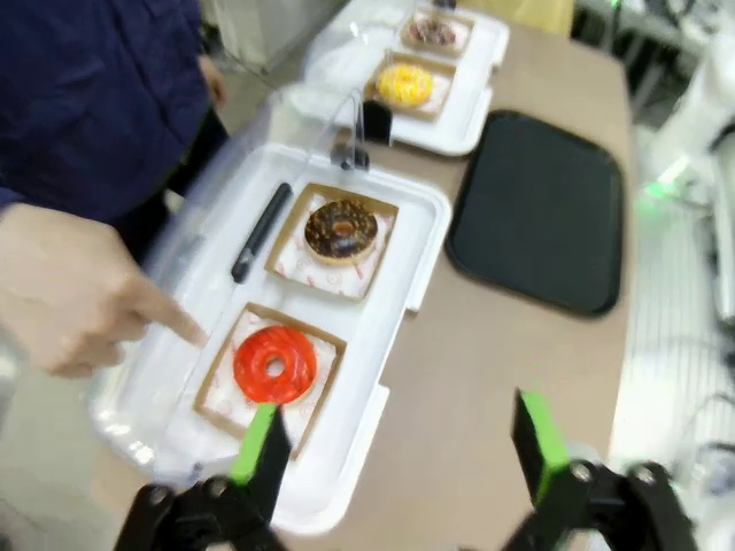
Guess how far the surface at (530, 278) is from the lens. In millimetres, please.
about 530 mm

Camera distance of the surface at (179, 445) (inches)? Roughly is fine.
about 17 in

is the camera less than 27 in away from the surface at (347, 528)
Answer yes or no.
yes

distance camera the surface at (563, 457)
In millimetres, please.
about 93 mm

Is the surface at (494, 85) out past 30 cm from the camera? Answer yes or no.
yes

